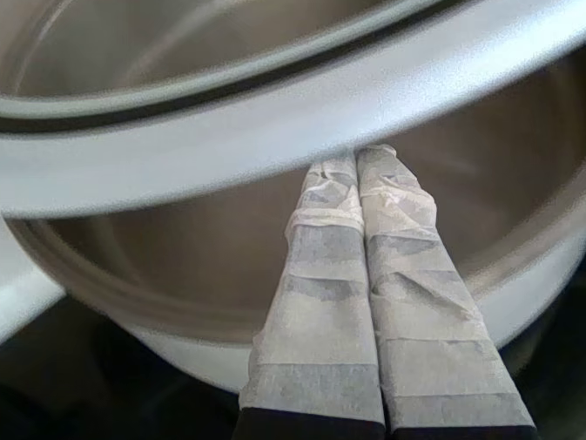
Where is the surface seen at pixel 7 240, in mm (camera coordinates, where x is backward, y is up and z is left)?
(-257, -9, 127)

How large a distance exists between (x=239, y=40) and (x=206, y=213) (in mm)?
135

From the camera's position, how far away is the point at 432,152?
32.8cm

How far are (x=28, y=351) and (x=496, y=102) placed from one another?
0.307 metres

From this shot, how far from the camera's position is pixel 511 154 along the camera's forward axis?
0.304m

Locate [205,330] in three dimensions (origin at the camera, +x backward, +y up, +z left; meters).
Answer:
(-0.194, -0.037, 0.029)

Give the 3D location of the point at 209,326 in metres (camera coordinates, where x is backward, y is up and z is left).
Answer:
(-0.194, -0.036, 0.028)

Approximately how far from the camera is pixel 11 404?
0.321 m

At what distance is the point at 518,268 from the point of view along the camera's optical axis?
18.7cm

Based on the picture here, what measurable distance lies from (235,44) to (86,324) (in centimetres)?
21.1

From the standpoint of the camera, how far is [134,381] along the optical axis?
31.5 centimetres

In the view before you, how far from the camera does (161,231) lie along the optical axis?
333 mm

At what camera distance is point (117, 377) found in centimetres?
31.7

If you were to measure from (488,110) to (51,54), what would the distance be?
0.821 ft

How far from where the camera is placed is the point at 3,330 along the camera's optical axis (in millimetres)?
252

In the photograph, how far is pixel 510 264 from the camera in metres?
0.187

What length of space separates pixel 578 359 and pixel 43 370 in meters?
0.292
